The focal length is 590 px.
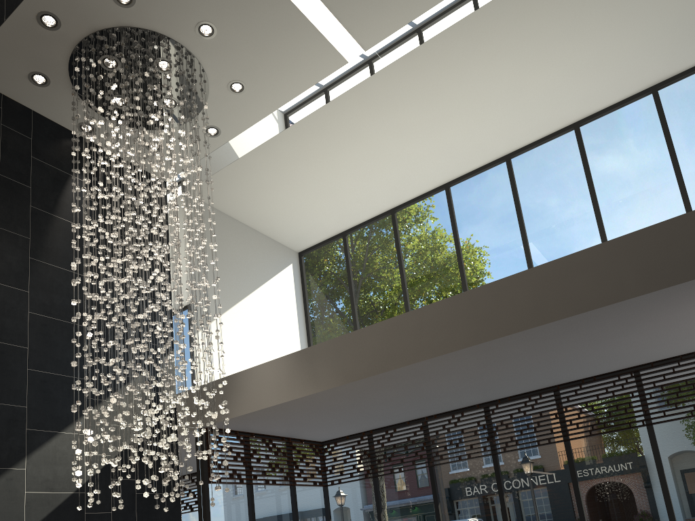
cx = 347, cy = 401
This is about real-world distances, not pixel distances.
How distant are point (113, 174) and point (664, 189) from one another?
576cm

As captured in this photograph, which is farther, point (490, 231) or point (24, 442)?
point (490, 231)

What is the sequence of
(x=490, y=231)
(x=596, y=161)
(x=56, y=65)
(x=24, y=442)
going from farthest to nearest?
(x=490, y=231)
(x=596, y=161)
(x=56, y=65)
(x=24, y=442)

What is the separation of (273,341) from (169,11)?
4.18 metres

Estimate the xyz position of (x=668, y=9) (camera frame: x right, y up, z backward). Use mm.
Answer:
(3104, 3795, -5665)

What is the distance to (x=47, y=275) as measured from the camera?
5686 millimetres

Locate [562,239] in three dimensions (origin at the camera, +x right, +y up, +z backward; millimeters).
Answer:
(2585, 1941, -7043)

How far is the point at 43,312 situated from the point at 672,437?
6.41 metres

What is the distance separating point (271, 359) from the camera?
8.24 meters

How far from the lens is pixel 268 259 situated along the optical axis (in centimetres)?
873

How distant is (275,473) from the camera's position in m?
7.66

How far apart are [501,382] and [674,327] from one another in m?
1.75

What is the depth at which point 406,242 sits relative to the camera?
832cm

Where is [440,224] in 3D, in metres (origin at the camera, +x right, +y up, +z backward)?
(1.28, 2.43, -8.04)

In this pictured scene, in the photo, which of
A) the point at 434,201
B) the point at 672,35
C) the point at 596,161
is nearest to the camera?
the point at 672,35

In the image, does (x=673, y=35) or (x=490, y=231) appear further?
(x=490, y=231)

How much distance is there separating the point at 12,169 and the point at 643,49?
6505mm

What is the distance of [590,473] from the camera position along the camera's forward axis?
21.3 ft

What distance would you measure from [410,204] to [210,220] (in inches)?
153

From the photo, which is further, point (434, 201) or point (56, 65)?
point (434, 201)

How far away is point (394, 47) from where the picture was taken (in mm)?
5732

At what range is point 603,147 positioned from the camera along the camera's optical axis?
6.91 metres

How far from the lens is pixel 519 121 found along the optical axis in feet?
23.0
